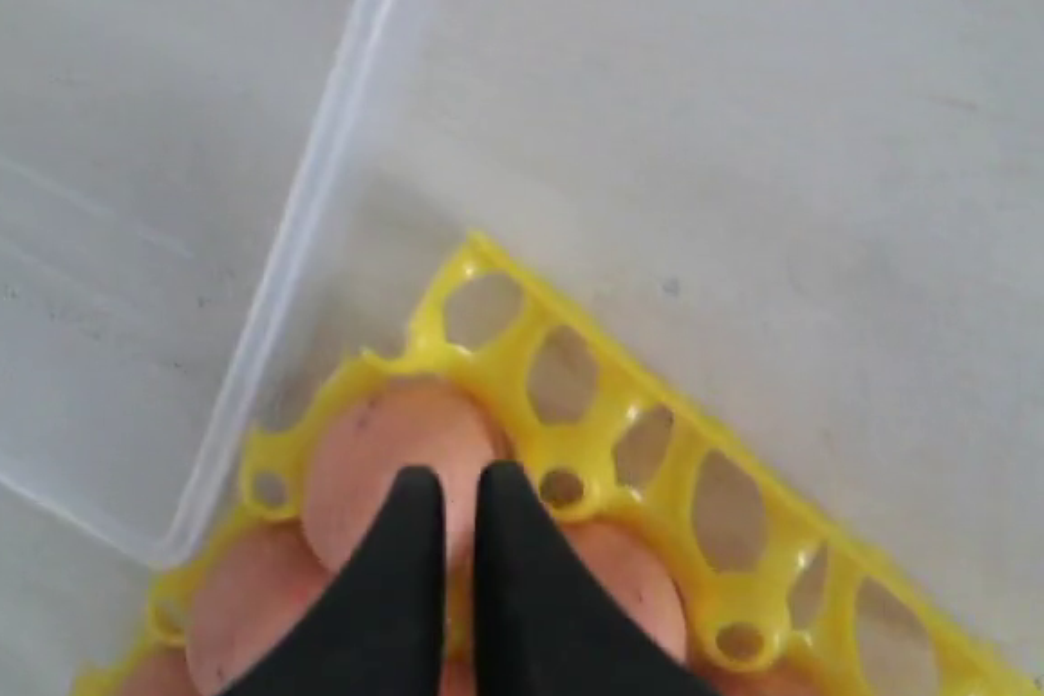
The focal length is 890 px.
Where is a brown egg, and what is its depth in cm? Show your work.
Pixel: (262, 583)
Opposite edges: (188, 659), (304, 543)
Size in the image = sqrt((304 - 188)^2 + (659 - 543)^2) = 164 px
Actual size ≈ 3.6 cm
Depth = focal length * actual size / size in the image = 890 * 3.6 / 164 = 19.5 cm
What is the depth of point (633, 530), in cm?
19.1
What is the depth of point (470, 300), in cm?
22.8
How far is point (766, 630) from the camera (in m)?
0.18
